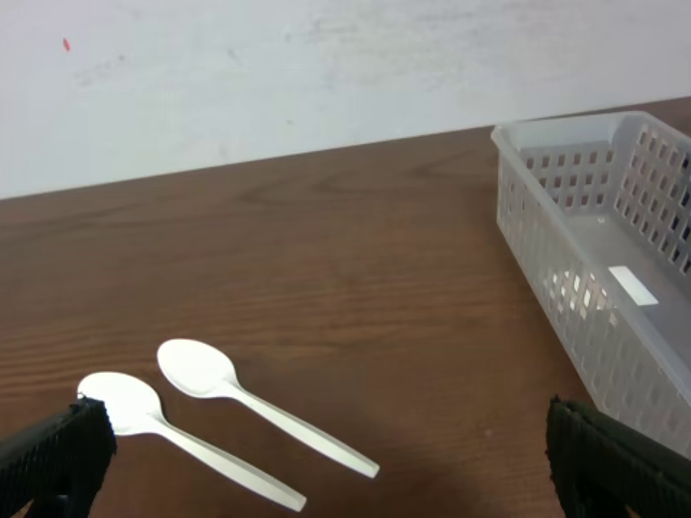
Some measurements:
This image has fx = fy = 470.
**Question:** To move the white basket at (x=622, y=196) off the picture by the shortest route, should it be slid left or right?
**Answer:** right

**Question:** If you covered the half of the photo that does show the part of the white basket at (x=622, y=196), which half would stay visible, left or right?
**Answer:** left

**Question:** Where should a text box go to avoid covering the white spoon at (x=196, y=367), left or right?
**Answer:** right

